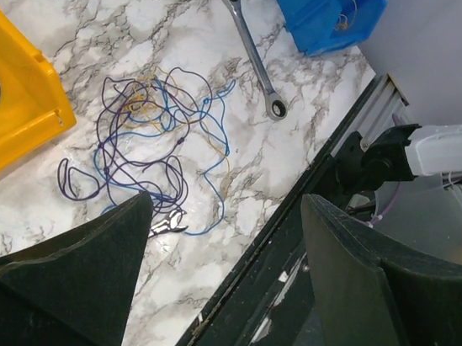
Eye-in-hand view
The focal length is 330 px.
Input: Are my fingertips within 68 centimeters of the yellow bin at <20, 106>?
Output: Yes
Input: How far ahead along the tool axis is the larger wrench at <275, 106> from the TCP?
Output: 33.4 centimeters
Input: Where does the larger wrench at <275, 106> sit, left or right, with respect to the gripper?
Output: Right
